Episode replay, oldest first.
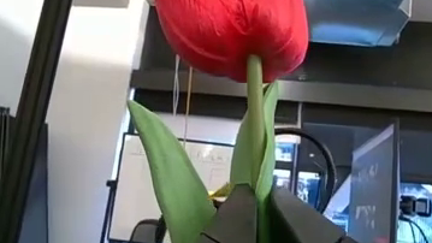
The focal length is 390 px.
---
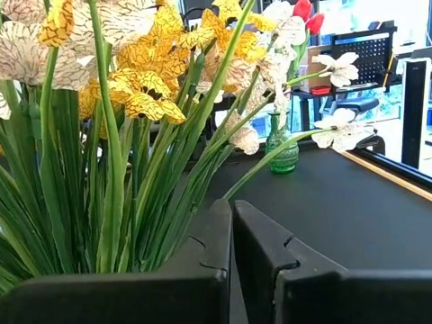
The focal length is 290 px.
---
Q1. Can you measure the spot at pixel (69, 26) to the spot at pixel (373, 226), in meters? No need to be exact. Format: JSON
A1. {"value_m": 0.44}

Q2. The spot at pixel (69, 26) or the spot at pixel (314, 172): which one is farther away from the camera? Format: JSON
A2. {"value": "spot at pixel (314, 172)"}

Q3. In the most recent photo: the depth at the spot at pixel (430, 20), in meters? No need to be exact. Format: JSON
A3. {"value_m": 3.23}

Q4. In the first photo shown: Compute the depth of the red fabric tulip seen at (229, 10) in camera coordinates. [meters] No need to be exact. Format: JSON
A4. {"value_m": 0.12}

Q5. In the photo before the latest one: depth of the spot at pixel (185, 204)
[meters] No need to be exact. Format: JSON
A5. {"value_m": 0.11}

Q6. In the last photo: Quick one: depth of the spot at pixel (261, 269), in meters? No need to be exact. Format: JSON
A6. {"value_m": 0.07}

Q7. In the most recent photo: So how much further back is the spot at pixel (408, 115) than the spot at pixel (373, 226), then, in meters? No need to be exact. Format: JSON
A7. {"value_m": 1.96}

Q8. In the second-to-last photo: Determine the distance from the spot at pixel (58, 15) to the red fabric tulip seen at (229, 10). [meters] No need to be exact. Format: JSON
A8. {"value_m": 0.61}

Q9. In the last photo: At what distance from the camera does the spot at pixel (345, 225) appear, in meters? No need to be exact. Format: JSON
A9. {"value_m": 0.43}

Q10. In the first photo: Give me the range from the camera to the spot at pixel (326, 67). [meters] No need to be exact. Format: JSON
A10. {"value_m": 3.50}

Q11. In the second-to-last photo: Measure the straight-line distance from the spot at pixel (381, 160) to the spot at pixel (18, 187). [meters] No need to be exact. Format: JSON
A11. {"value_m": 0.78}

